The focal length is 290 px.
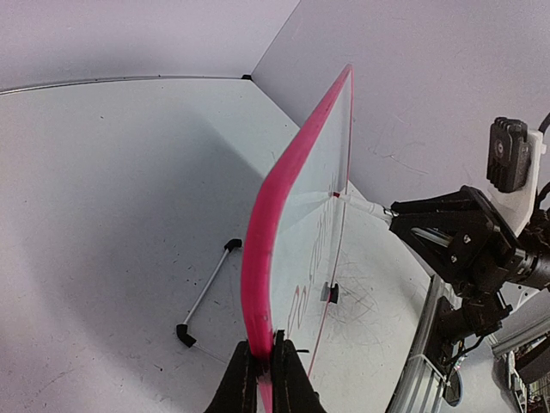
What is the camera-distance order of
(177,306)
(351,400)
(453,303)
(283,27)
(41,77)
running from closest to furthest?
1. (177,306)
2. (351,400)
3. (41,77)
4. (453,303)
5. (283,27)

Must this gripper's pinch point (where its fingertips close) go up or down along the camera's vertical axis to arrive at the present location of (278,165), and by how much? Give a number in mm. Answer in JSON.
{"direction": "up", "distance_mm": 62}

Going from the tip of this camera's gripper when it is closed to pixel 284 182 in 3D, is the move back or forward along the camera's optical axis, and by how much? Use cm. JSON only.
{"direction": "back", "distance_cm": 1.7}

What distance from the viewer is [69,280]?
0.784 feet

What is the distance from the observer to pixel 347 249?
0.510 metres

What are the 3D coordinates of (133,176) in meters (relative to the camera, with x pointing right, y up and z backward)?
(-0.180, 0.033, -0.365)

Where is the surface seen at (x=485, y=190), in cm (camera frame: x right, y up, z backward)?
(48.8, 2.4, -52.9)

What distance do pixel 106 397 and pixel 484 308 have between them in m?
0.562

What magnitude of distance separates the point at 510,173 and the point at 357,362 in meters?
0.318

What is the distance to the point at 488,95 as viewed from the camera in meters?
0.472

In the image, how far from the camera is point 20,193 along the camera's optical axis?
0.254 meters

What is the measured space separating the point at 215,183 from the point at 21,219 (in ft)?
0.913

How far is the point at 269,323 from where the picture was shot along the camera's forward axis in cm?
7.4

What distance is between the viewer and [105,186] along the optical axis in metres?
0.330

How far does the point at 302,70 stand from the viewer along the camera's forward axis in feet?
2.322

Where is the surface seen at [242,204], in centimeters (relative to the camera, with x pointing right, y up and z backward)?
(-3.8, -0.5, -44.4)

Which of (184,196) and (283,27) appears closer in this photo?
(184,196)

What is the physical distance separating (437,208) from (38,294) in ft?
1.214

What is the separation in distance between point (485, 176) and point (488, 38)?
30.6 cm

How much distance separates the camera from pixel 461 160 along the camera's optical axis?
1.797ft

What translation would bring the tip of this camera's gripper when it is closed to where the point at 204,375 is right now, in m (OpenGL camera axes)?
(-0.064, -0.123, -0.161)

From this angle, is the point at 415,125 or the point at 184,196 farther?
the point at 415,125

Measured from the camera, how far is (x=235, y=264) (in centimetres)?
36.5

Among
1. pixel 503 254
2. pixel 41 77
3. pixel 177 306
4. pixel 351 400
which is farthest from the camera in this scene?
pixel 41 77

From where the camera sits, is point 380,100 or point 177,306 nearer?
point 177,306

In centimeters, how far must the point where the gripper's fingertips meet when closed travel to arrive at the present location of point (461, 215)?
18.4

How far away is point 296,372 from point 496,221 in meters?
0.206
